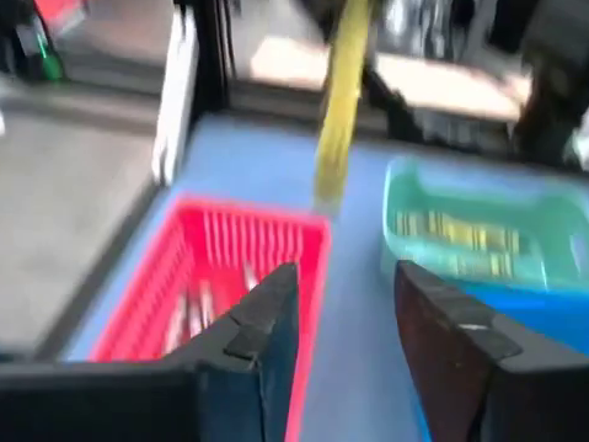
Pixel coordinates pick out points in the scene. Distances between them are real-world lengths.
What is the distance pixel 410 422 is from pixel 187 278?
181 millimetres

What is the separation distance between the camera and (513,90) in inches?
19.21

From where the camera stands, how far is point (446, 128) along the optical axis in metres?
0.410

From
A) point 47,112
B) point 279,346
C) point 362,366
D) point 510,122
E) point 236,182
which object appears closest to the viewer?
point 279,346

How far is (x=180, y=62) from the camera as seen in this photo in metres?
0.377

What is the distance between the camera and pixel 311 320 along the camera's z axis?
231mm

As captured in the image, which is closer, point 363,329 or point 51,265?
point 363,329

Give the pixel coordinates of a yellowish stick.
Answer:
(337, 122)

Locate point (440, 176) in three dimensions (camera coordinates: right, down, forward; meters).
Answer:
(0.148, -0.045, 0.398)

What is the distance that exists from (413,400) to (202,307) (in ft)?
0.510

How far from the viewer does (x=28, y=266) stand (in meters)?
1.245

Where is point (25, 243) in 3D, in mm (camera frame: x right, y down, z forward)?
(-866, 71, 1302)

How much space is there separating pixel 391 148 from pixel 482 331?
1.224 feet

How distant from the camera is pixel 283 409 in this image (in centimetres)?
8.1

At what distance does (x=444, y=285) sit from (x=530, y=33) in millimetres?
366

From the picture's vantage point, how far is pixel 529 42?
35.4 cm

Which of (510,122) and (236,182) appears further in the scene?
(510,122)

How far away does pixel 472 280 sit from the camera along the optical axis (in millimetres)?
256
